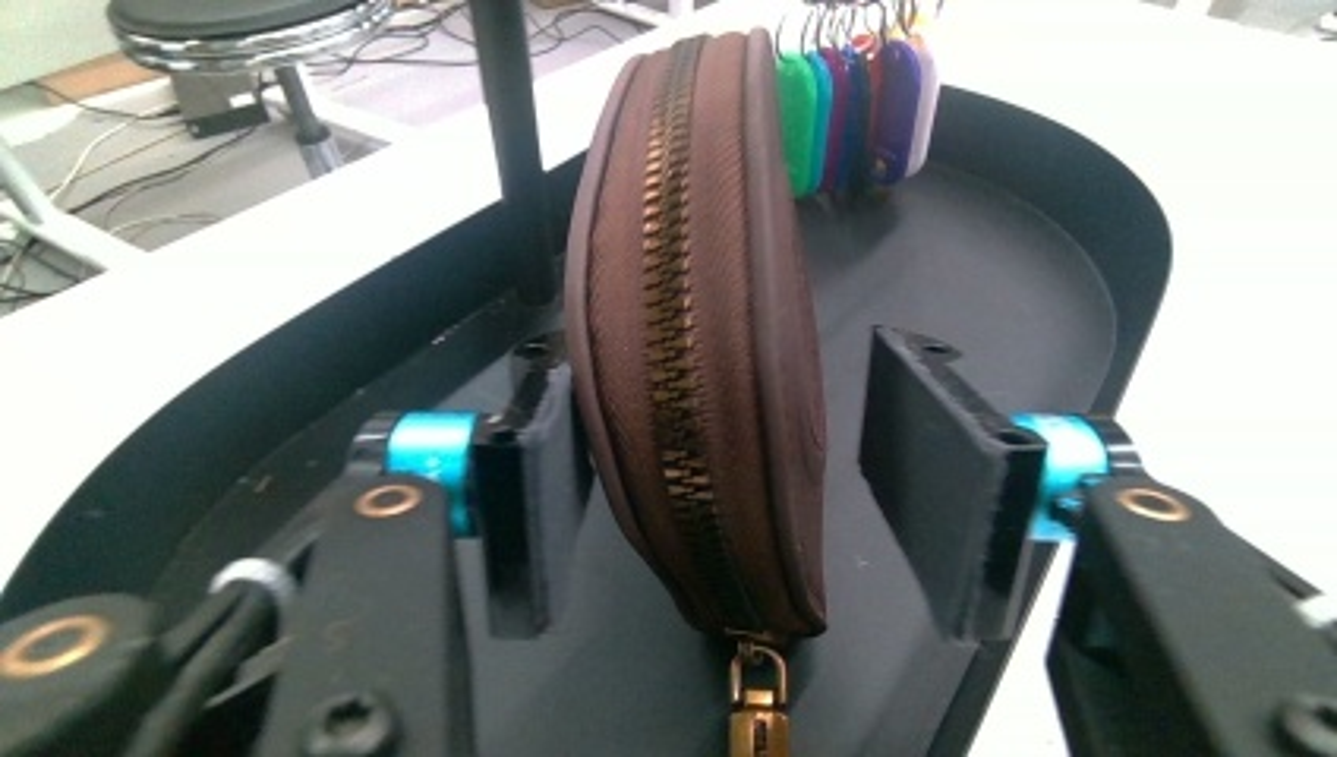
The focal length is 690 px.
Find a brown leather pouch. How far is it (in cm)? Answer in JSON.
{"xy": [688, 301], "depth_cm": 8.0}
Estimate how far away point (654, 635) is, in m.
0.135
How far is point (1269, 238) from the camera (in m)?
0.224
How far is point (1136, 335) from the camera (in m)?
0.170
